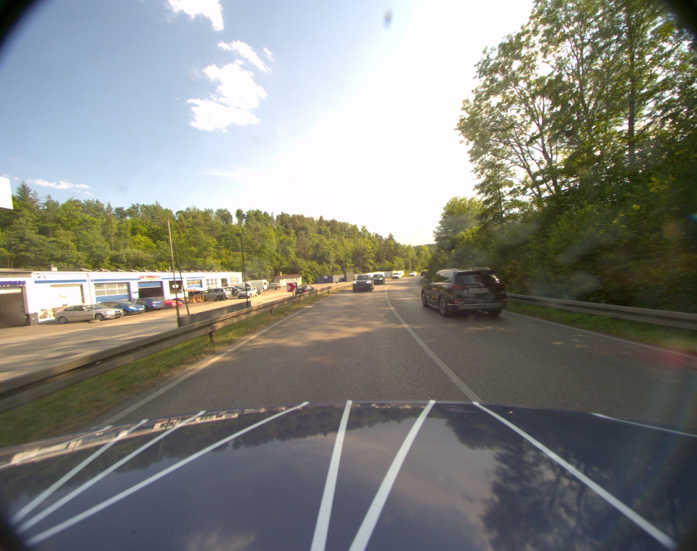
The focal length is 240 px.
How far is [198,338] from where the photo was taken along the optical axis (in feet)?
17.9

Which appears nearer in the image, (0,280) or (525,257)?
(525,257)

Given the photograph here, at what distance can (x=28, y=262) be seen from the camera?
161ft

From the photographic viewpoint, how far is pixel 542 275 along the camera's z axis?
9.73 metres

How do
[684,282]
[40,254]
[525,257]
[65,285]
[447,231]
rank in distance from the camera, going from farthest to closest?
1. [40,254]
2. [447,231]
3. [65,285]
4. [525,257]
5. [684,282]

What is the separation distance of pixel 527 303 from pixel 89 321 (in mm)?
29818

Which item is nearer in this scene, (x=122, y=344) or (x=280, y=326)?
(x=280, y=326)

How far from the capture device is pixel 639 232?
302 inches

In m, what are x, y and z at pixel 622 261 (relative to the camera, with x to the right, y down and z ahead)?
(8.50, -0.53, 7.63)

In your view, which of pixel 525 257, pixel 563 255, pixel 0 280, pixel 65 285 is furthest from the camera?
pixel 65 285

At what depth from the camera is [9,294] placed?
18.1 metres

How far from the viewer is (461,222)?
3806 centimetres

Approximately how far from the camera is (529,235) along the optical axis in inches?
641

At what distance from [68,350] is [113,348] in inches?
78.8

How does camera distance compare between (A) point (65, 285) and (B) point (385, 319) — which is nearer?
(B) point (385, 319)

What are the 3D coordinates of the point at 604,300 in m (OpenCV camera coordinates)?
(7.82, 0.69, 7.53)

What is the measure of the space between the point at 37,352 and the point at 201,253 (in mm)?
75978

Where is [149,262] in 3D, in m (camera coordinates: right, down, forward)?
(-53.65, -4.28, 65.56)

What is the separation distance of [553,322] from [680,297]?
2535mm

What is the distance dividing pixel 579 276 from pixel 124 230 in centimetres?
8935

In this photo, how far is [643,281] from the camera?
6.95 meters

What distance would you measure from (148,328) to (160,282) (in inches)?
838

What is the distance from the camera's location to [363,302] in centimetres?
1513
